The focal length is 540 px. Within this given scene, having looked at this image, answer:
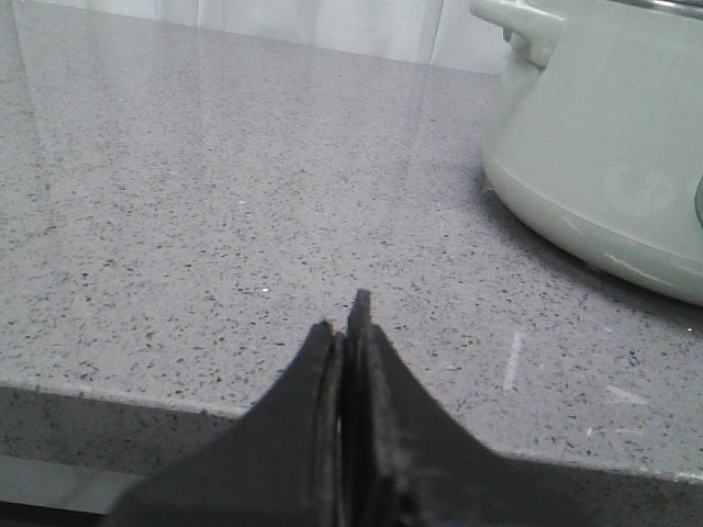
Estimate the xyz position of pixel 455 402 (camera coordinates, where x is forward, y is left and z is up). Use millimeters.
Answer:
(199, -38, -60)

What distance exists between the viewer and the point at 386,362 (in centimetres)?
10.1

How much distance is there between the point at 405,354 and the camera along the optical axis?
0.715ft

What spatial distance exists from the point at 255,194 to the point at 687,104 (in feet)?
0.732

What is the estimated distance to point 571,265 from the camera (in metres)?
0.303

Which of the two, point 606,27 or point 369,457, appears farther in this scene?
point 606,27

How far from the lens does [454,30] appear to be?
0.727 metres

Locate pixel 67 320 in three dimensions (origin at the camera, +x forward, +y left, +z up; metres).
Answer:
(0.208, 0.109, -0.031)

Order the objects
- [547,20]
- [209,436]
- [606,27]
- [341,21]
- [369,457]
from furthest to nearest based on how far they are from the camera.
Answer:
1. [341,21]
2. [547,20]
3. [606,27]
4. [209,436]
5. [369,457]

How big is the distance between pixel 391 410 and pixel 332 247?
20.5 centimetres

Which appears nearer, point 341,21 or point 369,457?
point 369,457

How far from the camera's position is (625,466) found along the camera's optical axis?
7.27 inches

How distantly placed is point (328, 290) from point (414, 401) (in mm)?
165

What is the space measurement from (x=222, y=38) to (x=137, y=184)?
45.1 cm

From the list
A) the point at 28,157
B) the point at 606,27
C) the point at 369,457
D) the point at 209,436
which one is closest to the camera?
the point at 369,457

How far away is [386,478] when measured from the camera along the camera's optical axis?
0.064 metres

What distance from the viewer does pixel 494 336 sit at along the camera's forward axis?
23.7 cm

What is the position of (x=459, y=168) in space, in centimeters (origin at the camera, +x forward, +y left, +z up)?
(41.3, -8.2, 5.4)

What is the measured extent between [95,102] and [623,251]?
0.387 m

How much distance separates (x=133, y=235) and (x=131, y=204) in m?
0.034

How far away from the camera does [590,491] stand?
7.31 inches

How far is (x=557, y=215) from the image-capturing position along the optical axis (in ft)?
0.918

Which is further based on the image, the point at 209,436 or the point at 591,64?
the point at 591,64
